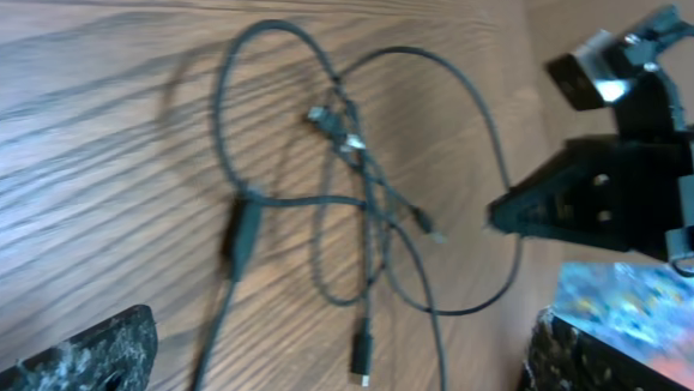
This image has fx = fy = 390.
the spot at pixel (4, 127) distance to camera: 12.0 cm
camera depth of the spot at pixel (583, 126): 81.1 cm
the spot at pixel (344, 170) depth: 25.8 cm
the spot at pixel (174, 226) depth: 16.1 cm
